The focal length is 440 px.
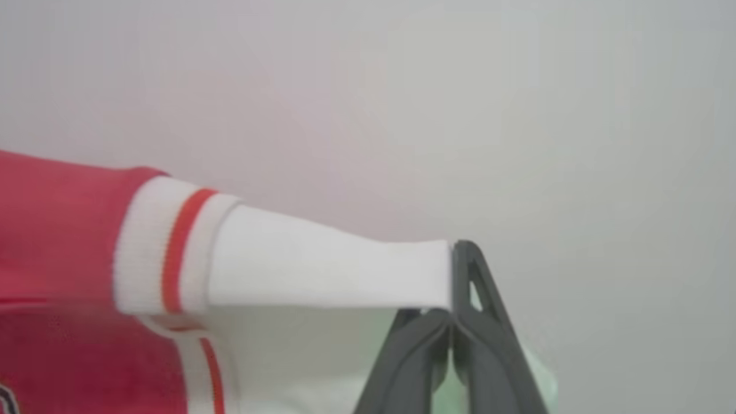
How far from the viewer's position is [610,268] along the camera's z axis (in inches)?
10.59

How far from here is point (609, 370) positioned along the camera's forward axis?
297 millimetres

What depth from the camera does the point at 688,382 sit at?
0.294 meters

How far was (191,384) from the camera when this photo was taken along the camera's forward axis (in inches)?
9.01

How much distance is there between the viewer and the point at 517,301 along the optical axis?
287 millimetres

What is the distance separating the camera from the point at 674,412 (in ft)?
0.990

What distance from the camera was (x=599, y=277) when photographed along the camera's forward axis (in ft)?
0.895

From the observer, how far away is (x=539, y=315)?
28.8 centimetres

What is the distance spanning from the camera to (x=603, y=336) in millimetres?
289
